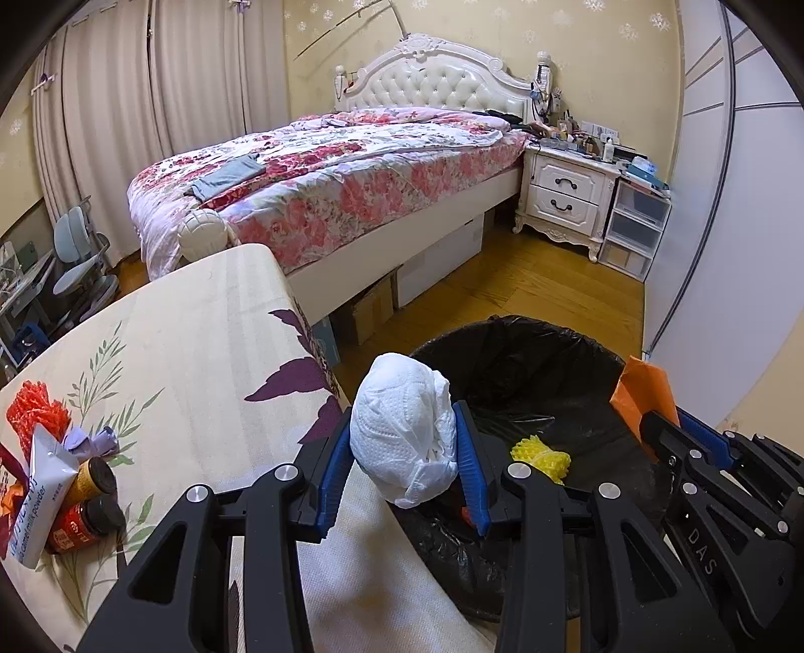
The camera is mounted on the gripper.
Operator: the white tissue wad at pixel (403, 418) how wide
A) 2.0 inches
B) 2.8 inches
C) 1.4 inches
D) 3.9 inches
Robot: C
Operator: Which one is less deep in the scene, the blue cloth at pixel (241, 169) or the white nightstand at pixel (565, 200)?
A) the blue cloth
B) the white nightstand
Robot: A
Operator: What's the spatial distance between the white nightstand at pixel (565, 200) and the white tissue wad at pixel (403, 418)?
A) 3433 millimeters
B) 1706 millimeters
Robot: B
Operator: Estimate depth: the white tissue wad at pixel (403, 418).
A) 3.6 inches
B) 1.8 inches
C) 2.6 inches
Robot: A
